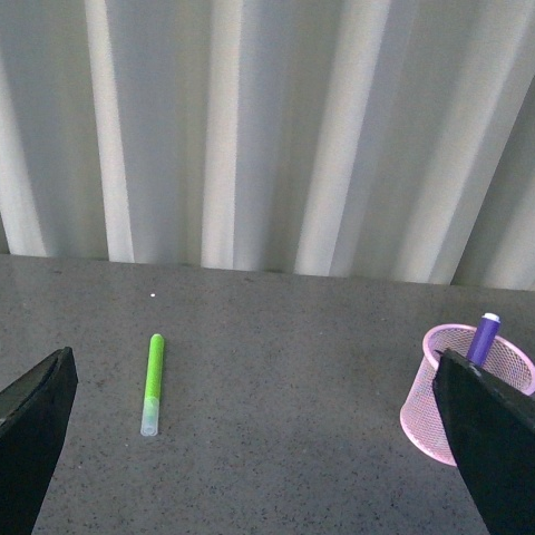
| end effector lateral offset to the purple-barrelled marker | right 24 cm |
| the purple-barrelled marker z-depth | 40 cm |
